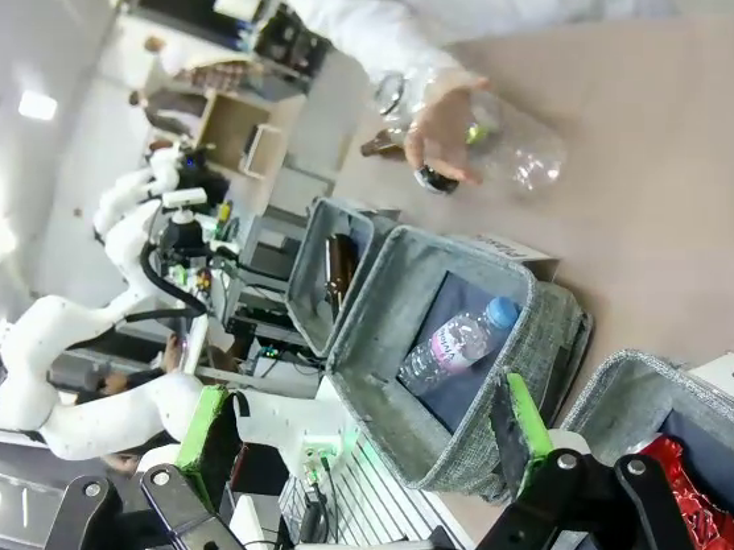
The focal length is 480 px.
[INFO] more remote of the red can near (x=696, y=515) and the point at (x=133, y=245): point at (x=133, y=245)
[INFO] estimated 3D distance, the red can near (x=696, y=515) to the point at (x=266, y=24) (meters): 4.733
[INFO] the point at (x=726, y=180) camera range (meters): 0.316
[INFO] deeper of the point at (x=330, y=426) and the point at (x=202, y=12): point at (x=202, y=12)
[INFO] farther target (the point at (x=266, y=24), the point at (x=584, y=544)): point at (x=266, y=24)
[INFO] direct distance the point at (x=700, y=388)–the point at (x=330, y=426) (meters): 0.830
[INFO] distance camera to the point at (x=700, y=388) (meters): 0.238
